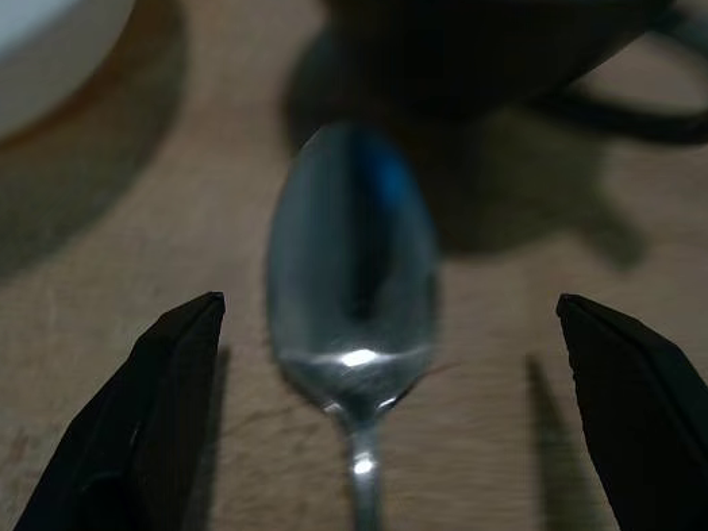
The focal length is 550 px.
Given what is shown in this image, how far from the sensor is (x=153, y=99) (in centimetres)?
14.0

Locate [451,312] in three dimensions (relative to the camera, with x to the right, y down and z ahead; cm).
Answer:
(2.2, 1.0, 12.4)

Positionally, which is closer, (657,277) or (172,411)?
(172,411)

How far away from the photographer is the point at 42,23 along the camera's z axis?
101 millimetres

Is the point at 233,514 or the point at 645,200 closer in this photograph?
the point at 233,514

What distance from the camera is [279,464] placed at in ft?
0.352

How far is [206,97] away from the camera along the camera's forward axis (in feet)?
0.463

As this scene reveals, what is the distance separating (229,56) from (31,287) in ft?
0.258

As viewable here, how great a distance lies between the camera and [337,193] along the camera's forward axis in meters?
0.118

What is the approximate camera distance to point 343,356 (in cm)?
10.7

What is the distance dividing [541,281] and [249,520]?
0.265ft

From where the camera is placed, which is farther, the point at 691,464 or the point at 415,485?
the point at 415,485

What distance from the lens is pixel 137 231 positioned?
12.3 centimetres

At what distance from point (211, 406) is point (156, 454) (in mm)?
39

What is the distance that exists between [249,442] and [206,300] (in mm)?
33

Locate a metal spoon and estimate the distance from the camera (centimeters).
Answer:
(357,262), 11.3 centimeters

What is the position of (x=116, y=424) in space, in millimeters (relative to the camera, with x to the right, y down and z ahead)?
(-29, 20, 68)

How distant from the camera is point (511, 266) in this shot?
130mm
